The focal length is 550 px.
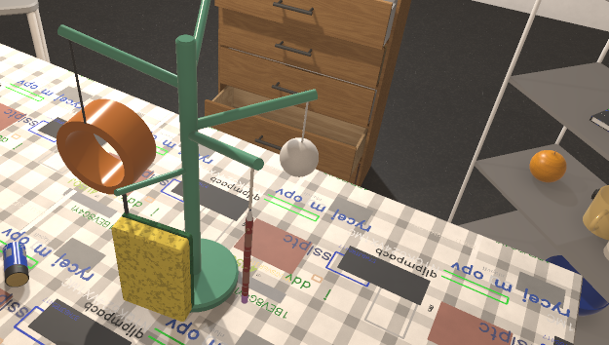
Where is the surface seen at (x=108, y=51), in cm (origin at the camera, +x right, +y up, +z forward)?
(-18.0, 11.1, 48.8)

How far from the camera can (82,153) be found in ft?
2.048

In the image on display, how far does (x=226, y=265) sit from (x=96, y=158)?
0.204 m

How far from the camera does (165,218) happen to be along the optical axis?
0.737 metres

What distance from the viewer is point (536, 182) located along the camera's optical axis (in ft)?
4.348

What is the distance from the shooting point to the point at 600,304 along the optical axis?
1328 mm

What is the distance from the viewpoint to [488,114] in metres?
2.441

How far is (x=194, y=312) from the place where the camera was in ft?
2.058

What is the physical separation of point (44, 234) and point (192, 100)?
34.2 cm

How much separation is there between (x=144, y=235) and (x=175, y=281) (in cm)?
5.4

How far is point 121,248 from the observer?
1.630 feet

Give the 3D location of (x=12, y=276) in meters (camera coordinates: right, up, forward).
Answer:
(-0.339, -0.120, 0.613)

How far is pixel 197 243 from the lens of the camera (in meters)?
0.620

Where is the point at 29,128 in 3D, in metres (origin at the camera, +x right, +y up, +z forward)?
(-0.443, 0.071, 0.851)

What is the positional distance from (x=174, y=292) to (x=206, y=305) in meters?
0.119

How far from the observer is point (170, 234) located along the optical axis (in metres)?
0.486
